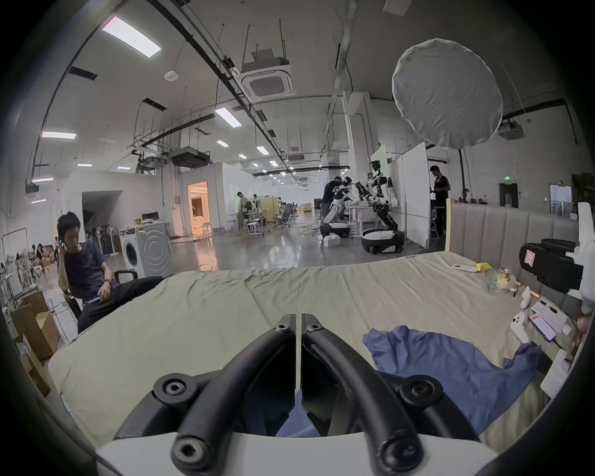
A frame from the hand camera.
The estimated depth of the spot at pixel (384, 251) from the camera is 2.620 m.
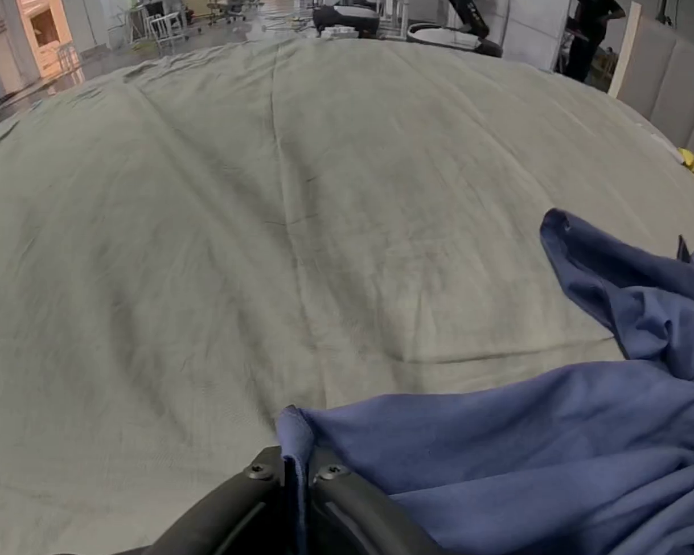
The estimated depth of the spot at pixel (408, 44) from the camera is 0.574 m.
